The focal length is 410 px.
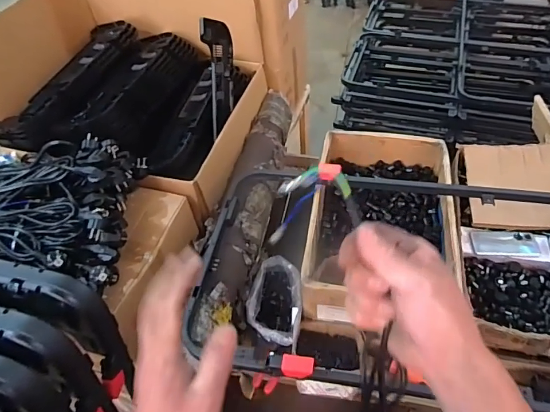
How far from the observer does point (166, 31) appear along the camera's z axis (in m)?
1.323

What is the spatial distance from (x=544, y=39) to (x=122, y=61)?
2278 millimetres

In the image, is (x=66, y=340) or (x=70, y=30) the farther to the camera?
(x=70, y=30)

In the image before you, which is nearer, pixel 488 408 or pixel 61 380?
pixel 488 408

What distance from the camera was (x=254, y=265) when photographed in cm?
99.9

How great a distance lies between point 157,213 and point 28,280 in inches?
11.75

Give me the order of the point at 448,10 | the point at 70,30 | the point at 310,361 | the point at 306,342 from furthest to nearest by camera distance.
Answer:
the point at 448,10
the point at 70,30
the point at 306,342
the point at 310,361

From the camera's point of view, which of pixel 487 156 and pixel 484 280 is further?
pixel 487 156

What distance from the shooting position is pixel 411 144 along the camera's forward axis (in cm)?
118.9

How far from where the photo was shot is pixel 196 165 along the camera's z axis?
3.572 ft

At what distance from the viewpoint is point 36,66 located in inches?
46.86

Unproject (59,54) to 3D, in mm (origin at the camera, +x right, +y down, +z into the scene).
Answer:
(-634, -452, 1250)

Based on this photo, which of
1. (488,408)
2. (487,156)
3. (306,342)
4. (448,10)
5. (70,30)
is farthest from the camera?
(448,10)

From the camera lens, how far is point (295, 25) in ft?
4.509

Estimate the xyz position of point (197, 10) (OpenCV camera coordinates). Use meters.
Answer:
(-0.232, -0.602, 1.251)

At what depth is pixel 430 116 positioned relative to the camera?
1.789m

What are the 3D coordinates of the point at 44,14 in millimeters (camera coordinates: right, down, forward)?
(-635, -536, 1171)

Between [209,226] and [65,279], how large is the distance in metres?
0.333

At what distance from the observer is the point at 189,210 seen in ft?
3.305

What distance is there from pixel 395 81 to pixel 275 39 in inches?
46.28

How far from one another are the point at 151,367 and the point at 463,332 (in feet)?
0.887

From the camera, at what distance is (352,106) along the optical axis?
186.0cm

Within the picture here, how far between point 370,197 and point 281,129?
0.349 metres
